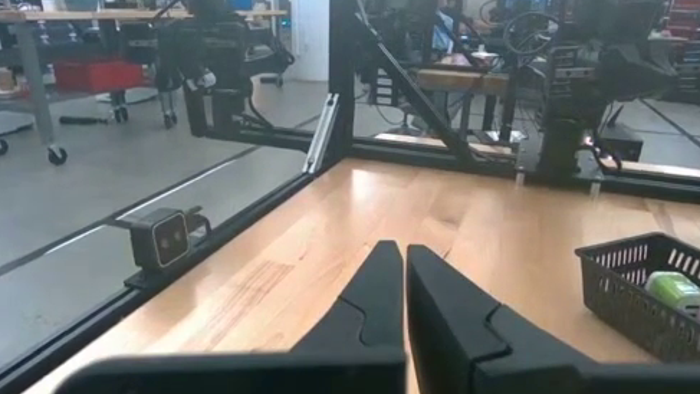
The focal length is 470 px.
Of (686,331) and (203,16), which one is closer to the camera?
(686,331)

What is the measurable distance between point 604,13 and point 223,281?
52.6 cm

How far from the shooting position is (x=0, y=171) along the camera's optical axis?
9.655ft

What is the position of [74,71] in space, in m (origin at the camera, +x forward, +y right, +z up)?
(3.420, -2.011, 0.918)

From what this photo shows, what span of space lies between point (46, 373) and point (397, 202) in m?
0.427

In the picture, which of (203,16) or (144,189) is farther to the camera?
(144,189)

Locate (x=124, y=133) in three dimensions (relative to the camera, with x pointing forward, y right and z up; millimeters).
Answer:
(3911, -1877, 534)

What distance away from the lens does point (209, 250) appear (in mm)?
490

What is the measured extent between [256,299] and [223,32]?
480 mm

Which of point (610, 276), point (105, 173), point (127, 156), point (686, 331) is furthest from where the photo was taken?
point (127, 156)

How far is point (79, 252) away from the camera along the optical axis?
1.908m

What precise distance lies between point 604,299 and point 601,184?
352mm

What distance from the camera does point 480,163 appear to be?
74.1cm

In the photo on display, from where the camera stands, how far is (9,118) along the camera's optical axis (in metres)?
3.671

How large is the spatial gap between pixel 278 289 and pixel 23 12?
3430 millimetres

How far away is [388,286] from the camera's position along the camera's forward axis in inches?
3.18

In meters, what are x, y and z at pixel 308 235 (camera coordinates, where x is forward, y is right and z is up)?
(0.535, -0.047, -0.043)

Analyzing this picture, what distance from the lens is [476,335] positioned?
0.066 m

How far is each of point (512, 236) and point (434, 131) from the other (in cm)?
25.8

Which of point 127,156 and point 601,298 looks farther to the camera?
point 127,156

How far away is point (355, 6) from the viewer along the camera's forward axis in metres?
0.726

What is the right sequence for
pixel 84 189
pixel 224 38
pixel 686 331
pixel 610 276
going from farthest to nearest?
pixel 84 189 → pixel 224 38 → pixel 610 276 → pixel 686 331

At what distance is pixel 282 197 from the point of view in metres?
0.635
